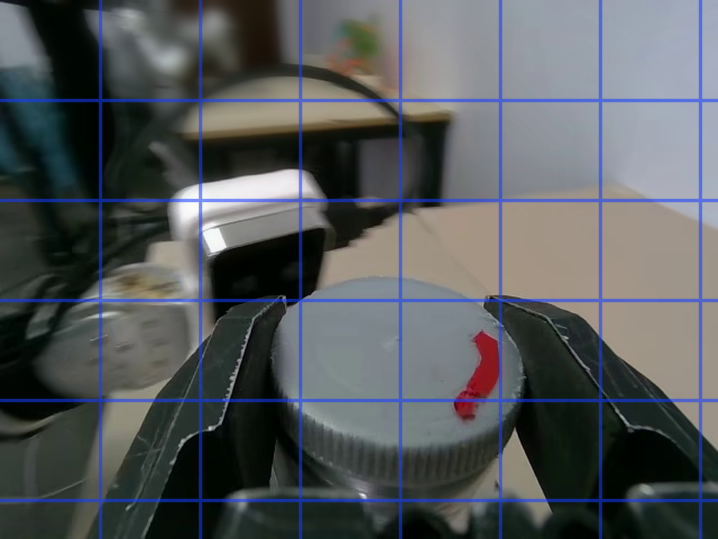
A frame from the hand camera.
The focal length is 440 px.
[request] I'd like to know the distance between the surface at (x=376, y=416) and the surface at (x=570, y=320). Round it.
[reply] 4 cm.
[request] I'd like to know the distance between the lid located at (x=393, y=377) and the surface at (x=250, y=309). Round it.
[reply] 3 cm.
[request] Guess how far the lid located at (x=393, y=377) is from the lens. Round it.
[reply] 7 cm.
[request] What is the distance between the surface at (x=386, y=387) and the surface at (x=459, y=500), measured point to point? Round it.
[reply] 2 cm.
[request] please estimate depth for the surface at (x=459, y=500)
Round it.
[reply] 7 cm.
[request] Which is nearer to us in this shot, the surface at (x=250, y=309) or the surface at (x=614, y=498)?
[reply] The surface at (x=614, y=498).
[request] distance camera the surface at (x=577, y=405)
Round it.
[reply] 7 cm.
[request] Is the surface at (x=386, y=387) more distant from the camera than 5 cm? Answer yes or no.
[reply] Yes.
